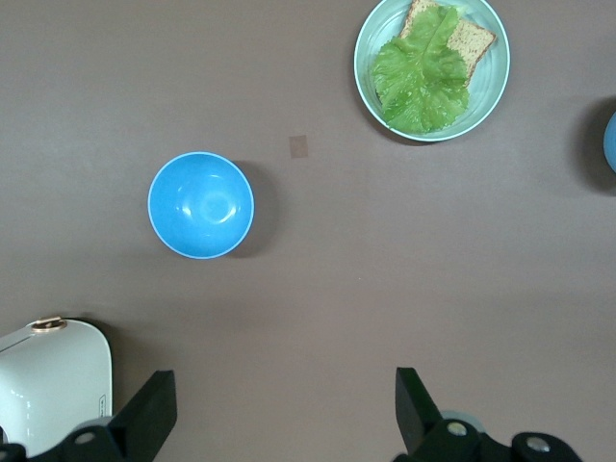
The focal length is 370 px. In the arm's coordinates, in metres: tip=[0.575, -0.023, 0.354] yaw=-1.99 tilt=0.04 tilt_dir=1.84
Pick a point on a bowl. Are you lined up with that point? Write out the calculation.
Bowl: at (199, 199)
Where the gripper would land: (311, 250)
Offset right in the picture ≈ -0.152 m
Offset up in the picture ≈ 0.074 m
Picture right, in the arm's axes = (cos(yaw), sin(yaw)) = (cos(-1.99), sin(-1.99)) = (-0.407, -0.913)
Picture up, in the arm's axes = (-sin(yaw), cos(yaw)) = (0.913, -0.407)
Move = offset right * picture right + offset up * picture up = -0.152 * (-0.407, -0.913) + 0.074 * (0.913, -0.407) = (0.129, 0.109) m
Target = tip + move = (0.575, -0.023) + (0.129, 0.109) = (0.704, 0.086) m
Distance to move = sqrt(0.129^2 + 0.109^2) = 0.169 m
Lined up (within 0.02 m)? 0.169 >= 0.02, so no
